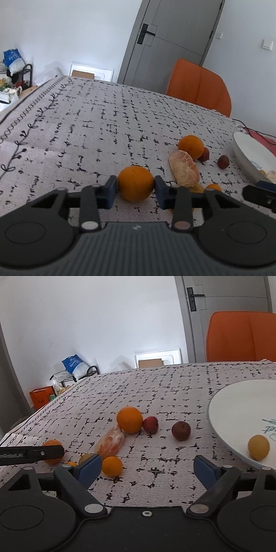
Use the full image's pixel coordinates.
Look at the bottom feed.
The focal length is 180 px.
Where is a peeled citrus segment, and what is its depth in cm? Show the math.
Position in the image: (110, 441)
Edges: (103, 437), (119, 450)
Apparent size = √((119 - 103)² + (450 - 437)²) = 21 px
Physical size ≈ 2.7 cm
Depth = focal length × physical size / apparent size = 180 × 2.7 / 21 = 23.1 cm
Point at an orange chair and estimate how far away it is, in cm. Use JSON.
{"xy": [252, 336], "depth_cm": 64.2}
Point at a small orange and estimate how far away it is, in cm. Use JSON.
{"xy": [112, 466], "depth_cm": 19.8}
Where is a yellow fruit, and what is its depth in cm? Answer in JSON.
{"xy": [258, 447], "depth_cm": 16.1}
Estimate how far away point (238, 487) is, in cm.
7.6
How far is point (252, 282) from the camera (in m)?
1.084
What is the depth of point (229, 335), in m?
0.634
